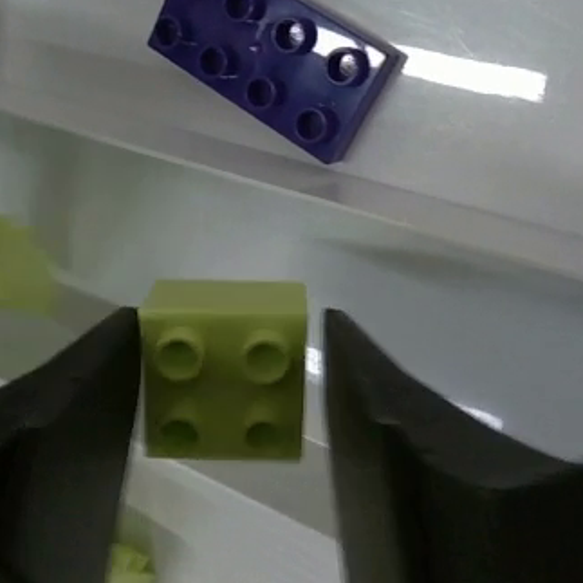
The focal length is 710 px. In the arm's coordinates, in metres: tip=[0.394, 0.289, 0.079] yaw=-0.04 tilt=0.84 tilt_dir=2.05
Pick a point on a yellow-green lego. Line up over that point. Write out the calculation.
Yellow-green lego: at (224, 343)
Where the gripper would land: (230, 325)
Gap right in the image ≈ 0.009 m
Gap up in the image ≈ 0.002 m
Image right, in the arm's axes = (cos(yaw), sin(yaw)) = (cos(-0.04), sin(-0.04)) = (0.999, -0.040)
Image up, in the arm's axes = (-sin(yaw), cos(yaw)) = (0.040, 0.999)
Move = gap right * image right + gap up * image up = 0.009 * (0.999, -0.040) + 0.002 * (0.040, 0.999) = (0.009, 0.002) m
Target = tip + move = (0.394, 0.289) + (0.009, 0.002) = (0.403, 0.291) m
Distance to move = sqrt(0.009^2 + 0.002^2) = 0.009 m
Lined up before moving (within 0.02 m)? 0.009 < 0.02, so yes
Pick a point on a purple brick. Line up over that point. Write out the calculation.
Purple brick: at (255, 42)
Where the gripper would land: (230, 325)
Gap right in the image ≈ -0.016 m (measured in the arm's xy plane; from this camera angle, the point appears right of the landing spot)
Gap up in the image ≈ 0.061 m
Image right, in the arm's axes = (cos(yaw), sin(yaw)) = (cos(-0.04), sin(-0.04)) = (0.999, -0.040)
Image up, in the arm's axes = (-sin(yaw), cos(yaw)) = (0.040, 0.999)
Move = gap right * image right + gap up * image up = -0.016 * (0.999, -0.040) + 0.061 * (0.040, 0.999) = (-0.014, 0.062) m
Target = tip + move = (0.394, 0.289) + (-0.014, 0.062) = (0.380, 0.351) m
Distance to move = sqrt((-0.014)^2 + 0.062^2) = 0.064 m
Lined up before moving (within 0.02 m)? 0.064 >= 0.02, so no
